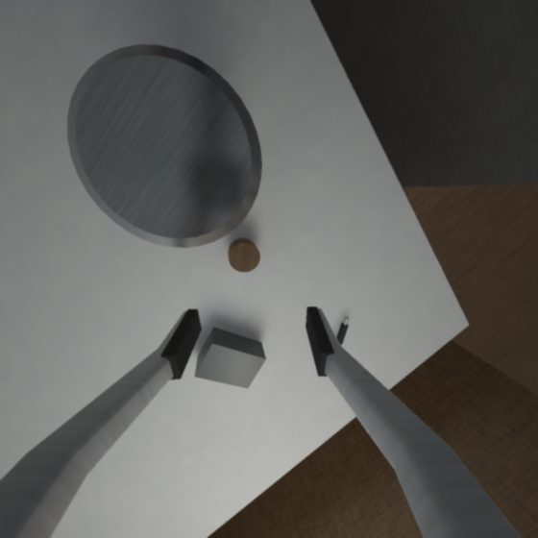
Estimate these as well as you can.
alignment move for the plug at (342, 330)? That's 10.5cm to the right and 10.1cm down.
How far would my fingertips travel in a straight line to get to the block at (230, 358)? Looks like 11.5cm.
how much do we translate the arm in the plane perpendicular to the gripper's axis to target the cylinder at (243, 255) 1.3cm to the left and 1.3cm up to line up with the cylinder at (243, 255).
